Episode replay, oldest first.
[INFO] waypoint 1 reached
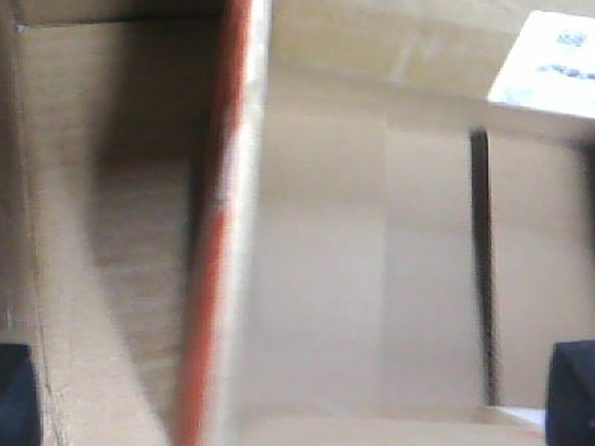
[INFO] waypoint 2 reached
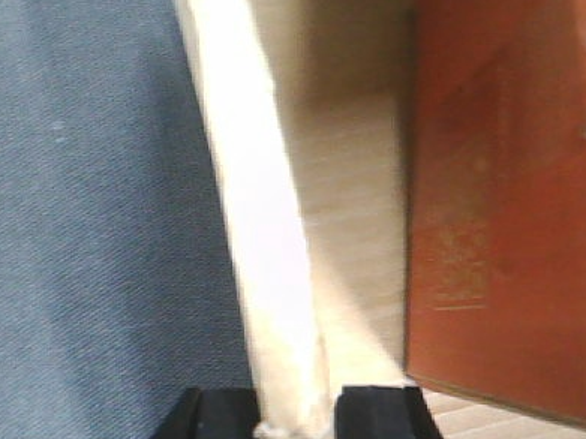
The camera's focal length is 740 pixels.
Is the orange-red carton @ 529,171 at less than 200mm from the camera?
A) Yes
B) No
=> A
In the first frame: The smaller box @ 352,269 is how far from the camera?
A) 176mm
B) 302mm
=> B
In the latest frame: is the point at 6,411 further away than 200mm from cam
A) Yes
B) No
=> A
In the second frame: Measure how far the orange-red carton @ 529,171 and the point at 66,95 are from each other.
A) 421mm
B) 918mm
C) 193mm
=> C
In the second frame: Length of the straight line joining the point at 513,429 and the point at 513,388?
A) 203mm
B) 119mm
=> B
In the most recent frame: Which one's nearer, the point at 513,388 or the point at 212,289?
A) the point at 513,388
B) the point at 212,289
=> A
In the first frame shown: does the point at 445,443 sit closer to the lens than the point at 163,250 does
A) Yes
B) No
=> A
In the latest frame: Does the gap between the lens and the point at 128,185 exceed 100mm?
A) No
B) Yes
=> B
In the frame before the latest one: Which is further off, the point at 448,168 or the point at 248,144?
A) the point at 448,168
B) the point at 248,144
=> A
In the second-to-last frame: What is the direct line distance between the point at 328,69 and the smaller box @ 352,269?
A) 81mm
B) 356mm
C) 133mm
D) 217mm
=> A
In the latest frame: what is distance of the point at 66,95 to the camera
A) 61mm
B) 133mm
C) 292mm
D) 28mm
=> C
